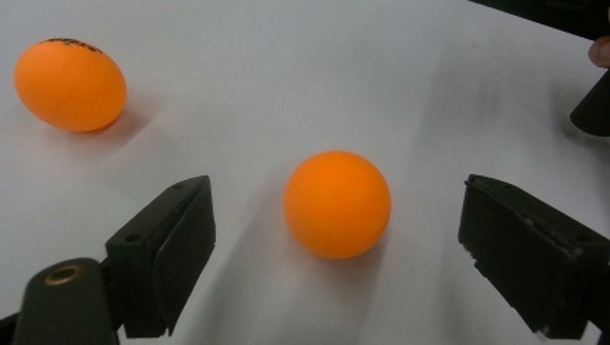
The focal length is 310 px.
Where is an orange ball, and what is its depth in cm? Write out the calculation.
Position in the image: (337, 200)
Opposite edges: (337, 151), (337, 258)
Size in pixels = 258 − 151 = 107 px
Physical size ≈ 3.8 cm
Depth = focal length × physical size / size in pixels = 310 × 3.8 / 107 = 11.0 cm
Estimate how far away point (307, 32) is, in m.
0.234
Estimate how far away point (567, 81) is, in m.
0.240
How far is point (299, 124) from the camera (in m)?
0.173
